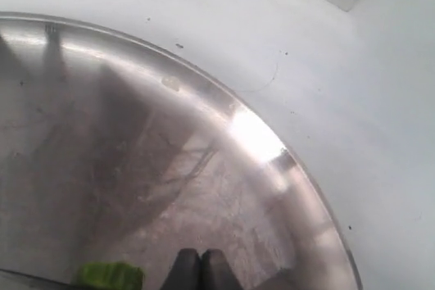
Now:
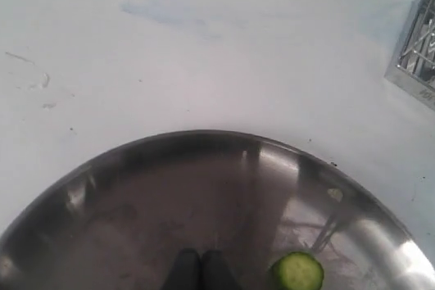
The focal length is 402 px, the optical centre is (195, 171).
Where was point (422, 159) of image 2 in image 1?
[282, 35]
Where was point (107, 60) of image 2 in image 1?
out of view
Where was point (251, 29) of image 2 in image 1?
out of view
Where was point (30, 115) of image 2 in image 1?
out of view
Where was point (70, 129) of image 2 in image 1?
out of view
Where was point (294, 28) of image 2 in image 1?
out of view
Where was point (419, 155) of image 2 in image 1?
[279, 30]
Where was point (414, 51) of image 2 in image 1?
out of view
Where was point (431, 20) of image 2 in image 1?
out of view
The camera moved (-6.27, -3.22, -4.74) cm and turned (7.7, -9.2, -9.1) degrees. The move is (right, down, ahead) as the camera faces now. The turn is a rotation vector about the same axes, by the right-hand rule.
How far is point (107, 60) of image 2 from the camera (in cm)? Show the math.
In image 1: out of view, so can't triangulate
Estimated depth ~ 26.7 cm
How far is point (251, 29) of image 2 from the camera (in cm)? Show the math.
In image 1: out of view, so can't triangulate
Estimated depth ~ 32.9 cm
